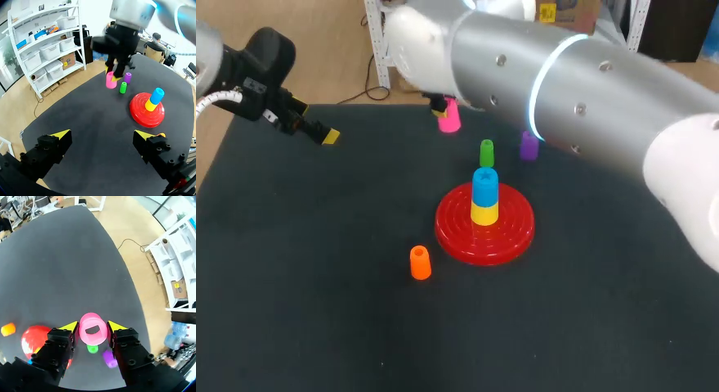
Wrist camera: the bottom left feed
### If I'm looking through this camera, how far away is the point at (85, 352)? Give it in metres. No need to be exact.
0.22 metres.

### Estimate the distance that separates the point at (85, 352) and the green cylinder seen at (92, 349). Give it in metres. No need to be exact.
0.07 metres.

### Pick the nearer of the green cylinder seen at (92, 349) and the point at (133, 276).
The green cylinder seen at (92, 349).

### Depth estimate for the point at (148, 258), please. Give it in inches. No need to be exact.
45 inches.

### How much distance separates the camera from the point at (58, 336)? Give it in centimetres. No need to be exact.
7 centimetres.

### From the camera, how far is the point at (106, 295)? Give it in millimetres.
236 millimetres.

